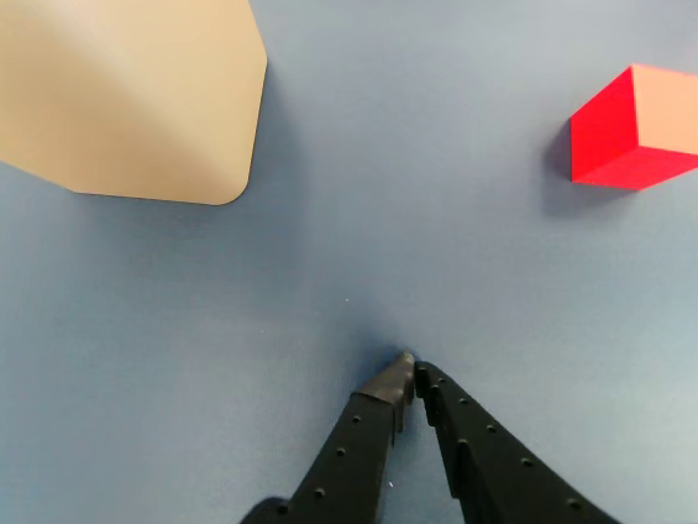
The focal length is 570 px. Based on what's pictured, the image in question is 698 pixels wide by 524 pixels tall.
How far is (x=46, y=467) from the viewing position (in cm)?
15.9

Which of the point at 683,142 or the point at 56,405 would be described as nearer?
the point at 683,142

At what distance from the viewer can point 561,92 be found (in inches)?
6.22

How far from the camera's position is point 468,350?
154 millimetres

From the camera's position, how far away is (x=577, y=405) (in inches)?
5.89

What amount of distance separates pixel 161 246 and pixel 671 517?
186 millimetres

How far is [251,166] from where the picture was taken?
0.539 ft

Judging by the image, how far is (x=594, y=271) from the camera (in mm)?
153

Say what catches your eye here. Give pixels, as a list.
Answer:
- cube [645,126]

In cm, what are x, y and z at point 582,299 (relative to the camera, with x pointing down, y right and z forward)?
(1.1, 6.8, 15.3)

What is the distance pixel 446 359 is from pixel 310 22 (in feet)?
0.363

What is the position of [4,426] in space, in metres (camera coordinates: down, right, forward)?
(0.060, -0.123, 0.162)

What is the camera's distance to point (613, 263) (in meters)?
0.153

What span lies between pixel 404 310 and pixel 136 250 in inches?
3.26

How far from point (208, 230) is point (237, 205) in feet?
0.038

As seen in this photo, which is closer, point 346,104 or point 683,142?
point 683,142

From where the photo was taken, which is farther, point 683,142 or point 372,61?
point 372,61

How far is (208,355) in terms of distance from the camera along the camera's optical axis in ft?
0.523
